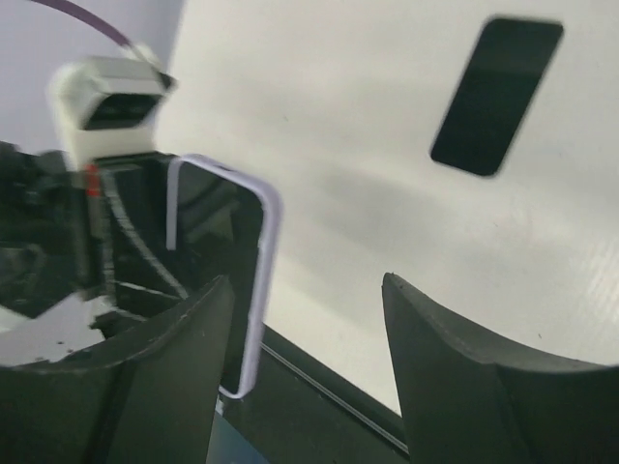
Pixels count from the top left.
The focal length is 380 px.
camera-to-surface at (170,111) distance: 646 mm
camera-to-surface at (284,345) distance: 497 mm
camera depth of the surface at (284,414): 489 mm
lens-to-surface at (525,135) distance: 342 mm
